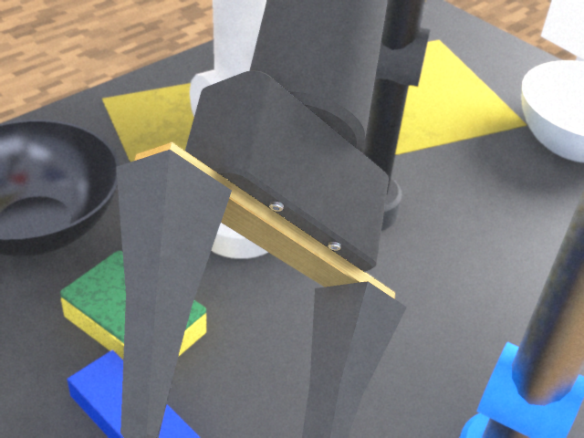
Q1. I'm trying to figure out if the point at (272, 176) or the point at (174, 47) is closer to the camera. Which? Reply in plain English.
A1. Depth-wise, of the point at (272, 176) and the point at (174, 47), the nearer is the point at (272, 176).

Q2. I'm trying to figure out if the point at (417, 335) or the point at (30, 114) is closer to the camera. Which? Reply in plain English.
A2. Depth-wise, of the point at (417, 335) and the point at (30, 114), the nearer is the point at (417, 335).

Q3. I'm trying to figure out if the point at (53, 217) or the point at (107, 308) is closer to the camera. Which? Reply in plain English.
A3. Depth-wise, of the point at (53, 217) and the point at (107, 308), the nearer is the point at (107, 308).

